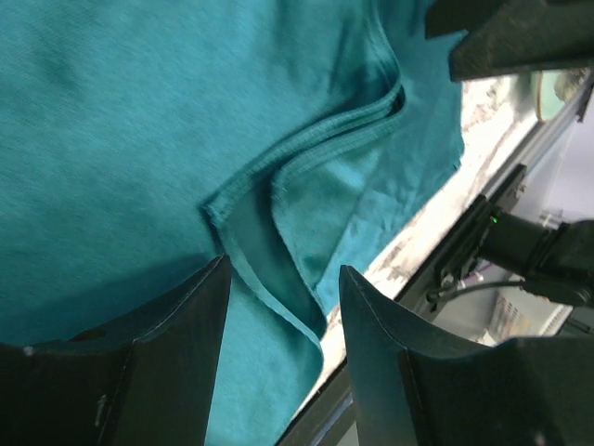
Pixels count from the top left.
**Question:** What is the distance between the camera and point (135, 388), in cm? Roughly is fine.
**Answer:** Close to 6 cm.

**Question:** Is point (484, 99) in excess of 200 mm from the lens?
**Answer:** Yep.

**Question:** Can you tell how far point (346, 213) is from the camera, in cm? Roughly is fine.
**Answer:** Depth: 20 cm.

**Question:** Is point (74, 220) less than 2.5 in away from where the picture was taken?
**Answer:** Nope.

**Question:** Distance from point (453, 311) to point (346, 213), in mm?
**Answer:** roughly 407 mm

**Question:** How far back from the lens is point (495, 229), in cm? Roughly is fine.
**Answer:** The camera is 41 cm from point (495, 229).

